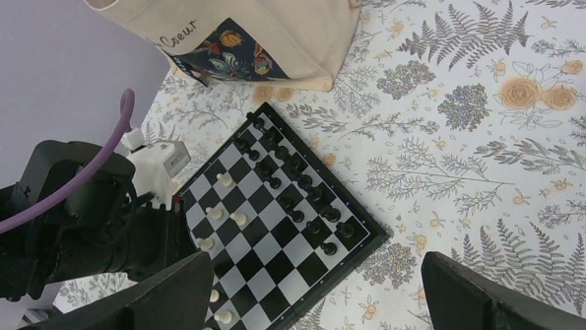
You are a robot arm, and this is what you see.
(1) Would the white pawn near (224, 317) survive a crop that discards everything to the right of the gripper?
Solution: Yes.
(2) Is the statement 'the white pawn is to the left of the gripper, as the camera sees it' true or false?
Solution: True.
